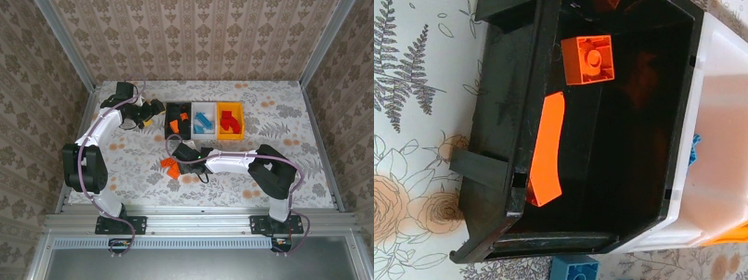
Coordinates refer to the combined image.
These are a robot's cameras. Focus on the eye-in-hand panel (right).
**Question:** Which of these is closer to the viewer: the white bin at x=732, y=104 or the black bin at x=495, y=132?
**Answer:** the black bin

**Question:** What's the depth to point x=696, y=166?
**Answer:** approximately 345 mm

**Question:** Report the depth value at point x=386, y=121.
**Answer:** approximately 205 mm

